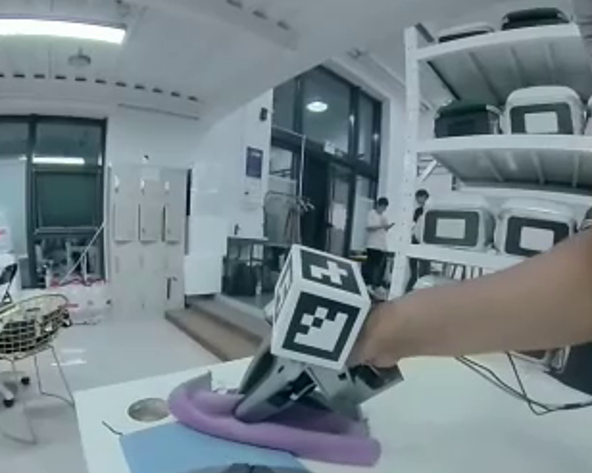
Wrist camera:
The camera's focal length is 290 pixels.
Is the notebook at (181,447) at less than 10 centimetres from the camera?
Nope.
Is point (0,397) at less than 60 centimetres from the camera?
Nope.
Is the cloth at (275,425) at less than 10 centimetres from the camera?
Nope.
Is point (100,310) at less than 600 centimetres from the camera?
Yep.
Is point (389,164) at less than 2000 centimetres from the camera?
Yep.
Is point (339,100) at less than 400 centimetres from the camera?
Nope.
